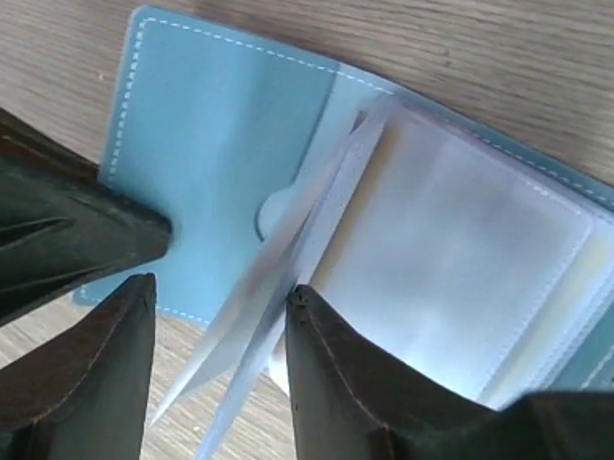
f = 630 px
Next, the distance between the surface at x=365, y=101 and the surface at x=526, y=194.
2.0 inches

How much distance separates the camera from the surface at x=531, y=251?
6.4 inches

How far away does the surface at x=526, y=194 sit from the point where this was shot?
6.3 inches

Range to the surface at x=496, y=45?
6.5 inches

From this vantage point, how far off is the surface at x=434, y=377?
7.1 inches

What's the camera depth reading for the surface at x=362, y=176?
7.1 inches

